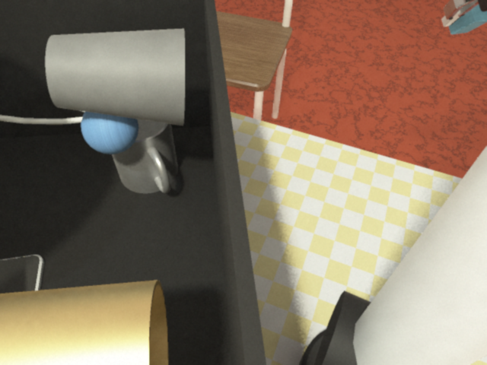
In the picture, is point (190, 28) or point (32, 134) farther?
point (32, 134)

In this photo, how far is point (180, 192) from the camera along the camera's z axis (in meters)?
0.496

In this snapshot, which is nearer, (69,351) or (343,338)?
(69,351)

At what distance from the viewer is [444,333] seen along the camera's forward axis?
0.168 metres

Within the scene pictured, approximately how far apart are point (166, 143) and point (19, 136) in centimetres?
25.5

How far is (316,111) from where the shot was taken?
1.842 meters

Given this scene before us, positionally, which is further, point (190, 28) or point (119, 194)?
point (119, 194)

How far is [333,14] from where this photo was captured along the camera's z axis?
2457 mm

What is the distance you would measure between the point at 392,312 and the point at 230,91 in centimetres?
180.8

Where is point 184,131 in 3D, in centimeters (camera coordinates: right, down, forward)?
(-8.9, -7.7, 56.9)

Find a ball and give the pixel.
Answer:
(109,132)

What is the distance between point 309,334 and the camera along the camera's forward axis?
38.9 centimetres

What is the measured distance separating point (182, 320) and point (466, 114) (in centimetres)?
193.1

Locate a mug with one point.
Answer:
(85, 325)

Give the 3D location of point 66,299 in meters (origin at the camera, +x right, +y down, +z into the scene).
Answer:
(-0.103, 0.068, 0.220)

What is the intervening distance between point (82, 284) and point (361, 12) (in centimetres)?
258.6

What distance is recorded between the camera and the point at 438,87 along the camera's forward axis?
199.3cm

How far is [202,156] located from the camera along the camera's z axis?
537 mm

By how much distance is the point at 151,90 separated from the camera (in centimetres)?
32.1
